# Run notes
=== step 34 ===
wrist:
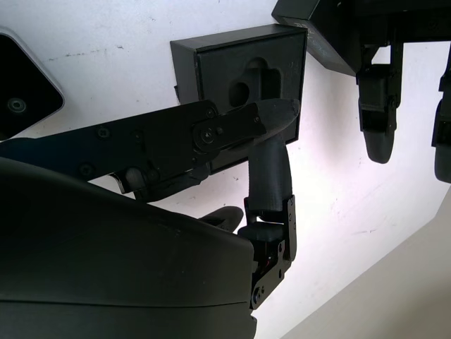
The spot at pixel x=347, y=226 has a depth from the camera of 486mm.
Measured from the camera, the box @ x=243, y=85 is 202mm away.
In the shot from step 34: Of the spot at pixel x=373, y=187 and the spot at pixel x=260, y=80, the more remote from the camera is the spot at pixel x=373, y=187.
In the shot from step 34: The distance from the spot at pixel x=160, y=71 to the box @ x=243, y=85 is 59mm.
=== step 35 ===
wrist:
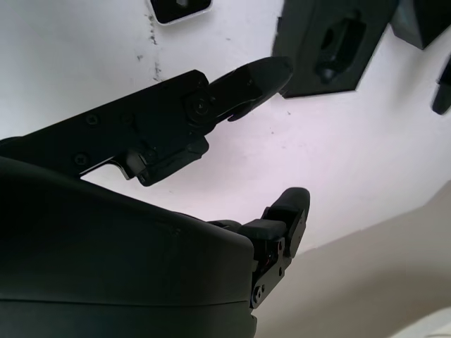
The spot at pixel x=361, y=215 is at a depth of 691mm.
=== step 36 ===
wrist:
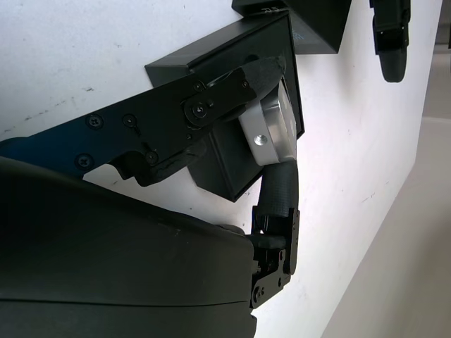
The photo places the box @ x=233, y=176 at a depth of 166mm.
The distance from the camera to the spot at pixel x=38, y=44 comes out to 114mm.
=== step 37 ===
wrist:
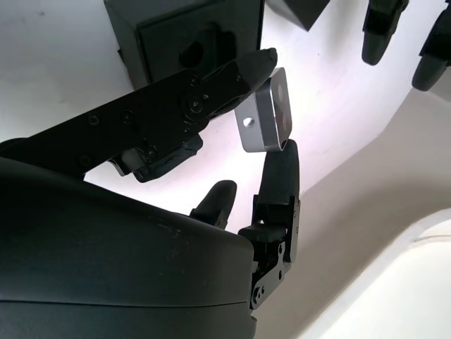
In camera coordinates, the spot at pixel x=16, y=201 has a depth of 46mm.
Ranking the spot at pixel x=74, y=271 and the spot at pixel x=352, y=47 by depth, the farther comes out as the spot at pixel x=352, y=47.
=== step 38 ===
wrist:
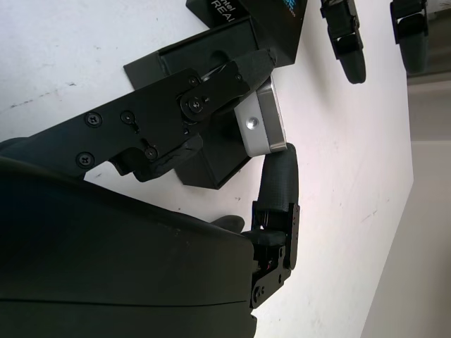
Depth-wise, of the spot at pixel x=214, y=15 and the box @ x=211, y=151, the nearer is the box @ x=211, y=151.
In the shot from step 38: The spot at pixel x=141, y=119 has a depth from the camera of 78mm.
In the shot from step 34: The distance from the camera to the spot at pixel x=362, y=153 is 389mm.
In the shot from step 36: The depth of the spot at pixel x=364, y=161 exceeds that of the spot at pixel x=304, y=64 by 212mm.
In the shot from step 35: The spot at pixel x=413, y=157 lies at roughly 554mm from the camera.
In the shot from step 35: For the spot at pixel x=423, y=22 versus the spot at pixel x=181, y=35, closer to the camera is the spot at pixel x=181, y=35.
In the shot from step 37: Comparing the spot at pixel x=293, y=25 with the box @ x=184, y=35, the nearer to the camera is the box @ x=184, y=35.
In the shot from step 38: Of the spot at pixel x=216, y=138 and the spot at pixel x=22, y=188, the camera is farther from the spot at pixel x=216, y=138.
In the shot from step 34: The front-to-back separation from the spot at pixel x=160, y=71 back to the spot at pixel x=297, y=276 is 289mm.
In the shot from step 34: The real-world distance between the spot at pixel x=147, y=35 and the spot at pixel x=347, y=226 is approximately 445mm.
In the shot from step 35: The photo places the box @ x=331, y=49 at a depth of 255mm.
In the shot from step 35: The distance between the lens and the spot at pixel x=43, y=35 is 180mm.
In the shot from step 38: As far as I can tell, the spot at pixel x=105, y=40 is 158mm from the camera.
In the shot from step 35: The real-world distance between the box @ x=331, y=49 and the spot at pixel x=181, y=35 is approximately 139mm.
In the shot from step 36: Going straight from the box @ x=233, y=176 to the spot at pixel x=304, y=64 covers 160mm.
